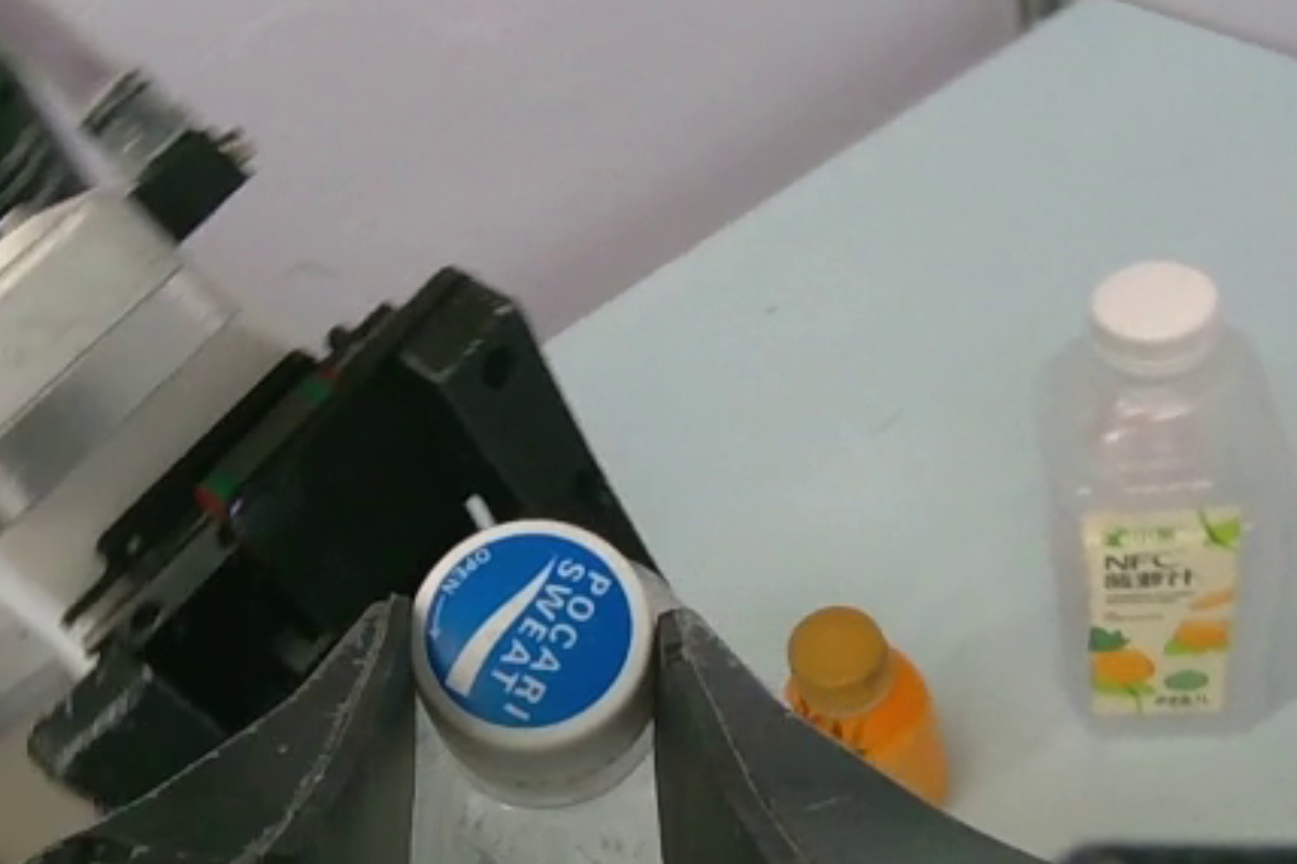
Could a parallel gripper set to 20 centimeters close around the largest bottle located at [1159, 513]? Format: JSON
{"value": true}

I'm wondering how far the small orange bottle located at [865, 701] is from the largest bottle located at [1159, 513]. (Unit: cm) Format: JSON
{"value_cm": 13.1}

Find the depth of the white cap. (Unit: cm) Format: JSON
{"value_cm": 38.9}

